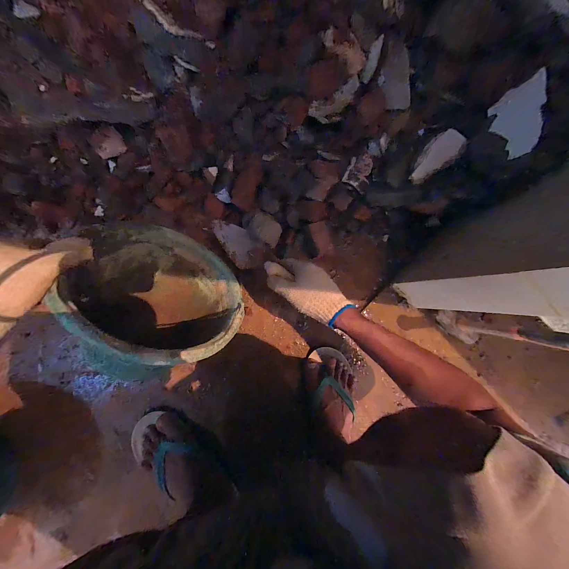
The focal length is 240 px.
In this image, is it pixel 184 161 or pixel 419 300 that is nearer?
pixel 184 161

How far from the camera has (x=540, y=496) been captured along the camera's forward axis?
128 millimetres

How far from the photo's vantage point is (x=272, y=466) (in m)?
0.477

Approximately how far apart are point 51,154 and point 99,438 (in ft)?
1.876

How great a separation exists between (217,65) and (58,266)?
1.261ft

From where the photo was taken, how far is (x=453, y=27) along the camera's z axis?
380 mm

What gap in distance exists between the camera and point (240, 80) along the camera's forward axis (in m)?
0.409

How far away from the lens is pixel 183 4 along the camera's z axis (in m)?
0.329

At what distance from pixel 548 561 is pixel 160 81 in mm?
648

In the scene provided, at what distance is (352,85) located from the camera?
1.462 ft

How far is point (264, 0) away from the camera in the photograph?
354 mm

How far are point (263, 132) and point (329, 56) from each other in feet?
0.528

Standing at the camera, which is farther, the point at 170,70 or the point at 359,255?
the point at 359,255

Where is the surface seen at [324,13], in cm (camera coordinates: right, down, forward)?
(6.2, -42.3, 37.2)

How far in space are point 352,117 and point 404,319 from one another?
1.572 feet

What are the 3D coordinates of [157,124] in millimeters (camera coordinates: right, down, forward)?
(-235, -297, 443)

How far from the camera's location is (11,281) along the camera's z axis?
8.81 inches

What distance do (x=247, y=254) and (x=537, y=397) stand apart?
866 mm

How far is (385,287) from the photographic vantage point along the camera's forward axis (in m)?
0.598

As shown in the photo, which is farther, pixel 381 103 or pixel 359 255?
pixel 359 255

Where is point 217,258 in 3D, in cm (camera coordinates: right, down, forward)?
(-13.7, -5.2, 48.8)
